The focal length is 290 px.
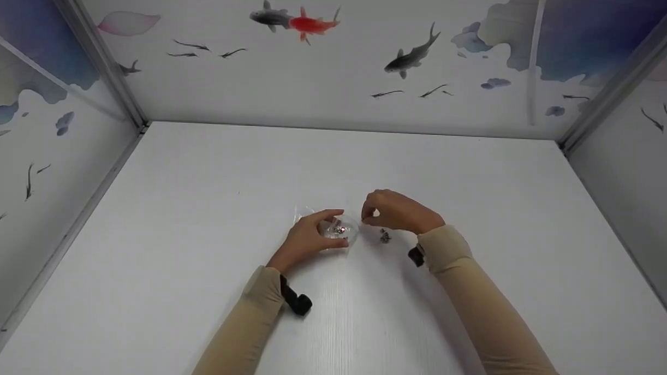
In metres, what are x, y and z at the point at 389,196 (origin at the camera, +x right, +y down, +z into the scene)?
(0.097, 0.016, 0.507)

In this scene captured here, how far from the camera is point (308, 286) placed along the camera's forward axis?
1.729ft

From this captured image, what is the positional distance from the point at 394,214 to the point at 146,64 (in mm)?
694

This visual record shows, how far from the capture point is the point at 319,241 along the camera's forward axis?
52.4 centimetres

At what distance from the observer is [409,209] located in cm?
48.1

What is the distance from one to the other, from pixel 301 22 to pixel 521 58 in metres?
0.498

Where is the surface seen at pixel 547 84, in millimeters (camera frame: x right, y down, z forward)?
(511, -247, 712)

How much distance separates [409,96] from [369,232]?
1.233ft

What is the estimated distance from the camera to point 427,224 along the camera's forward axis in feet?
1.501

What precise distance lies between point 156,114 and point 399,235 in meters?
0.728

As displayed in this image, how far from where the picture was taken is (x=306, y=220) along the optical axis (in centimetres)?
54.3

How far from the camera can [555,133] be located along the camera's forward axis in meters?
0.809

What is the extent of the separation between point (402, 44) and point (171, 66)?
1.823ft

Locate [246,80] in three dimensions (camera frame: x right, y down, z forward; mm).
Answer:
(-217, -267, 717)

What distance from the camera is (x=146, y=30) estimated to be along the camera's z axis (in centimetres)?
63.6

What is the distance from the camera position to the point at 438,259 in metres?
0.441

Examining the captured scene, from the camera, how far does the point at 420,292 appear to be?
0.528 m
